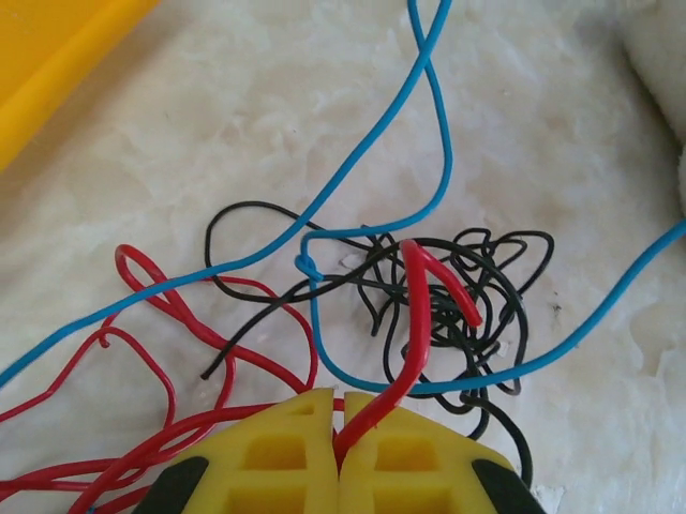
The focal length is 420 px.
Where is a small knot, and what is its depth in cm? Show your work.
Location: (306, 265)
Opposite edges: (297, 256), (320, 279)
Size in pixels = √((320 - 297)² + (279 - 256)²) = 33 px
Actual size ≈ 1.2 cm
Depth = focal length × actual size / size in pixels = 420 × 1.2 / 33 = 15.3 cm
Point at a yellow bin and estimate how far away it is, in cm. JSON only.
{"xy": [54, 40], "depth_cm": 11.0}
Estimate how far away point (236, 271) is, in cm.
14.3
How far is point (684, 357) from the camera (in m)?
0.214
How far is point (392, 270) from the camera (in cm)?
16.5
